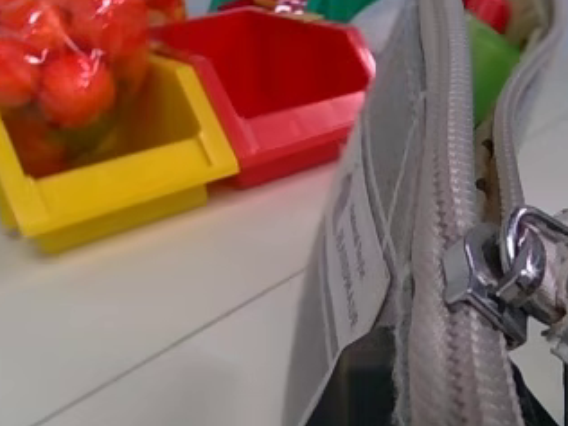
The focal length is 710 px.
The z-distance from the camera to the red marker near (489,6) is 14.5 cm.
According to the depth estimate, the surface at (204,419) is 24.6 cm from the camera.
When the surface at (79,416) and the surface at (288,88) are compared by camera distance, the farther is the surface at (288,88).
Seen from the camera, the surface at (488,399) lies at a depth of 6.2 cm.
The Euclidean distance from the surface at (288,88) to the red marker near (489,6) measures 39.4 cm.
